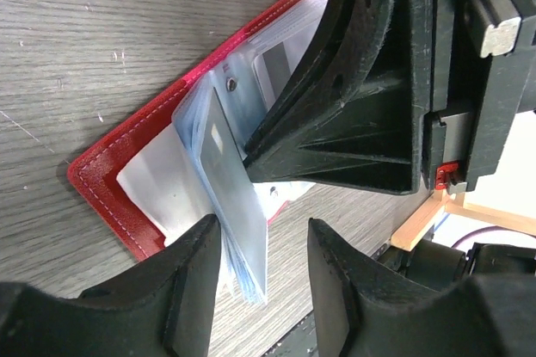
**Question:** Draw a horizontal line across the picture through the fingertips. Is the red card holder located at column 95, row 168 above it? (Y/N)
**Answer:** Y.

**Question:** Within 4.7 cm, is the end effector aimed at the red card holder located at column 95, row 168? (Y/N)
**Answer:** N.

